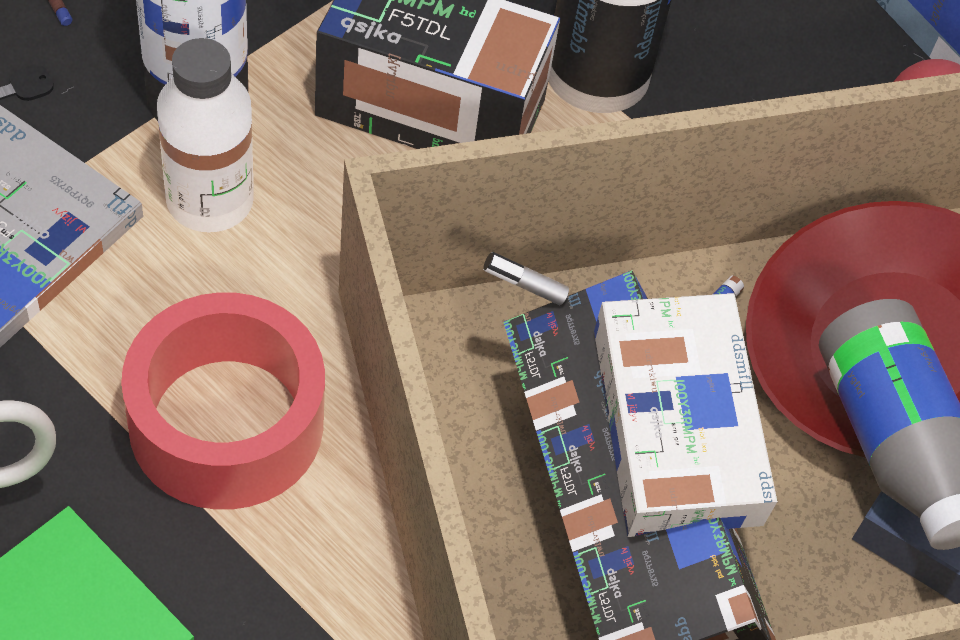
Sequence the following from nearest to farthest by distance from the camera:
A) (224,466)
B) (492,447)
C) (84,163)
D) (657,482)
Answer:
1. (657,482)
2. (224,466)
3. (492,447)
4. (84,163)

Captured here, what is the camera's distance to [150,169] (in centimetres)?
101.4

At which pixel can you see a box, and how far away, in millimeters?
(433,68), 977 millimeters

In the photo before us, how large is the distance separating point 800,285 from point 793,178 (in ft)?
0.195

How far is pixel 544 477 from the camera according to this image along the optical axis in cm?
92.5

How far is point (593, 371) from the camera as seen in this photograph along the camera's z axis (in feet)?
2.846

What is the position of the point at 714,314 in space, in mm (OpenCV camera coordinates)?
(113, -3, 848)

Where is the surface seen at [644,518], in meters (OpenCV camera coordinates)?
(0.075, 0.091, 0.804)

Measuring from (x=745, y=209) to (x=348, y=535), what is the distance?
291 mm

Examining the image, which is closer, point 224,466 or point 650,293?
point 224,466

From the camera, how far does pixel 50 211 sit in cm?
97.5

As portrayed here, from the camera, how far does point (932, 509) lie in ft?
2.774

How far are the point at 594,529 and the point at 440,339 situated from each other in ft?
0.583

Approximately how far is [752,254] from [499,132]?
0.532ft

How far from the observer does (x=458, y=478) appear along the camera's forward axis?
920mm

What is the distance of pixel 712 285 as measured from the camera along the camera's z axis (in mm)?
1002

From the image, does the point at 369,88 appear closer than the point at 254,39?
Yes

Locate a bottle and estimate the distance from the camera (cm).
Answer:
(206, 139), 92.5 cm

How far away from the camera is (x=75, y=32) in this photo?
3.492ft
